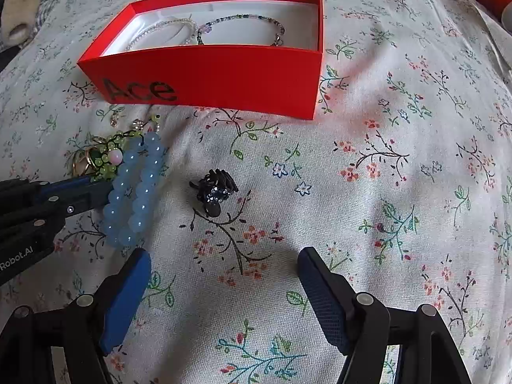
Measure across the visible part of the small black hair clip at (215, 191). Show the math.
Physical size ≈ 2.2 cm
Opposite edges: (199, 201), (234, 181)
Apparent size = √((234 - 199)² + (201 - 181)²) = 40 px
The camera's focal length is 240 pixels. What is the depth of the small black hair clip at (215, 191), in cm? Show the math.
Distance from the camera = focal length × physical size / apparent size = 240 × 2.2 / 40 = 13.2 cm
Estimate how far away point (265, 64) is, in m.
0.117
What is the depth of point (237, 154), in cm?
14.9
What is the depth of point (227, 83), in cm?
14.1
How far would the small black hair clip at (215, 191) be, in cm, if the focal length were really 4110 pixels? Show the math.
Distance from the camera = focal length × physical size / apparent size = 4110 × 2.2 / 40 = 226.1 cm
